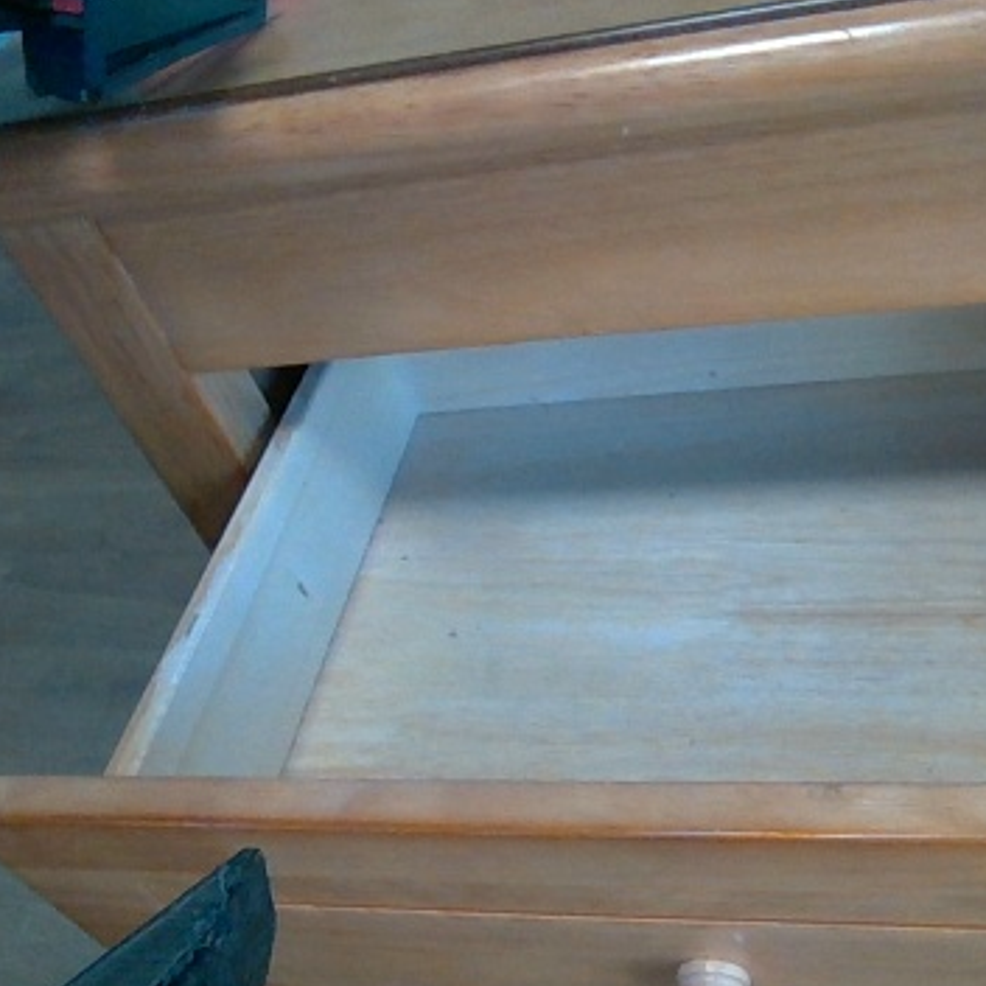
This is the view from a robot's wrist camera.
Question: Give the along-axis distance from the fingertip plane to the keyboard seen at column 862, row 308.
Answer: No keyboard in view, so I can't say.

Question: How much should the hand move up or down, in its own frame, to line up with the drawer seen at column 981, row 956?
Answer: It's 12.3 cm down.

